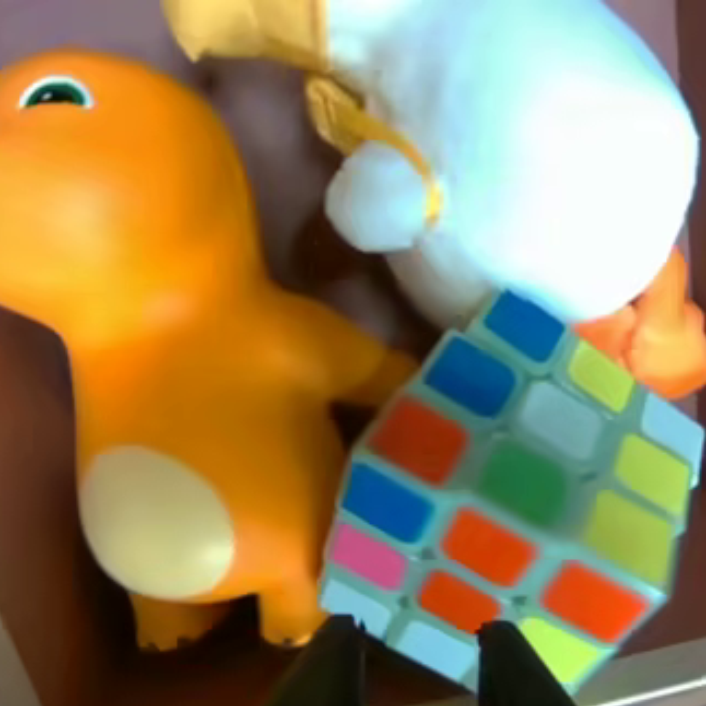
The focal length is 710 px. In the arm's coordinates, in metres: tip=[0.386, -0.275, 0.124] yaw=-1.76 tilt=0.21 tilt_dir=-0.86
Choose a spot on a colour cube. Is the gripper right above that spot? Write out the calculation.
Colour cube: at (512, 514)
Spot straight below the gripper: (391, 512)
Error right in the picture ≈ 0.022 m
Error up in the picture ≈ 0.001 m
Picture right, in the arm's axes = (cos(yaw), sin(yaw)) = (cos(-1.76), sin(-1.76)) = (-0.188, -0.982)
Picture up, in the arm's axes = (-sin(yaw), cos(yaw)) = (0.982, -0.188)
Move = error right × picture right + error up × picture up = 0.022 × (-0.188, -0.982) + 0.001 × (0.982, -0.188) = (-0.003, -0.022) m
Target = tip + move = (0.386, -0.275) + (-0.003, -0.022) = (0.383, -0.297) m
Length of the move = √((-0.003)² + (-0.022)²) = 0.022 m
Lined up (within 0.02 m)? 0.022 ≥ 0.02, so no
